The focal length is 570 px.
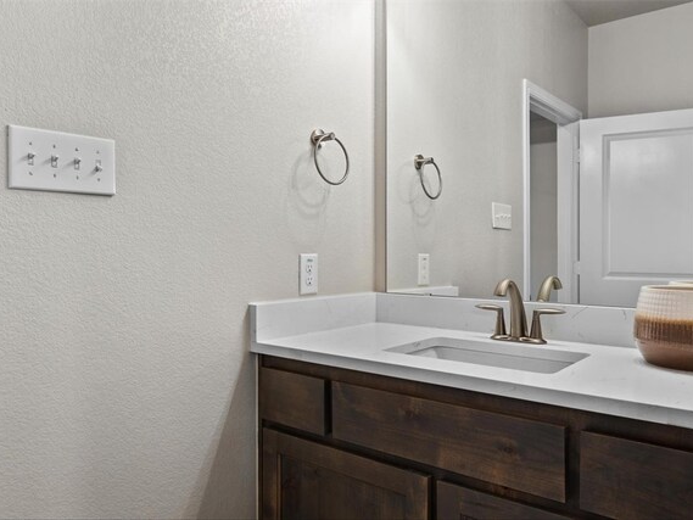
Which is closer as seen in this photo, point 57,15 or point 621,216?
point 57,15

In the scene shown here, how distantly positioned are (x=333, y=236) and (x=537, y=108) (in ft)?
2.13

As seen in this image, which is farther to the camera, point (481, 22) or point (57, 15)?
point (481, 22)

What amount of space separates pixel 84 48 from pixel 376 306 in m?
1.08

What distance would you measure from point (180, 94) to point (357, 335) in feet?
2.43

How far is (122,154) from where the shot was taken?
1148mm

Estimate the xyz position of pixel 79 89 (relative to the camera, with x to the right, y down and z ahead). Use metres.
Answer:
(-0.51, -0.33, 1.08)

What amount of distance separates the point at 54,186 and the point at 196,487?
0.74 m

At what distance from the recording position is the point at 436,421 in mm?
1076

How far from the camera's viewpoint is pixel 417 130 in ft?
5.80

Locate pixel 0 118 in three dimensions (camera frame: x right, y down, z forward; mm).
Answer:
(-599, -245, 975)

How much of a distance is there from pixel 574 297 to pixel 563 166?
333 mm

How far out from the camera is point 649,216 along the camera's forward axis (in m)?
1.30

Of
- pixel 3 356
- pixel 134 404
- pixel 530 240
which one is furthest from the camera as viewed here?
pixel 530 240

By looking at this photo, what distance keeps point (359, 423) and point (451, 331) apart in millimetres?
500

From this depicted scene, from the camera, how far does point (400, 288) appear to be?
1785mm

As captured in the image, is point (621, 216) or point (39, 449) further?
point (621, 216)

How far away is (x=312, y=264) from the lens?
1.58m

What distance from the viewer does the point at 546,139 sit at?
1.47 meters

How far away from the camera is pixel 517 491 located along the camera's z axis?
3.22ft

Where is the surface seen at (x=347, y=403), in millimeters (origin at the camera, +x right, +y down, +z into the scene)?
(2, 306, 1212)

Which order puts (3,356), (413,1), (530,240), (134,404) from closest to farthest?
(3,356) → (134,404) → (530,240) → (413,1)

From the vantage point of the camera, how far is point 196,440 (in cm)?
131
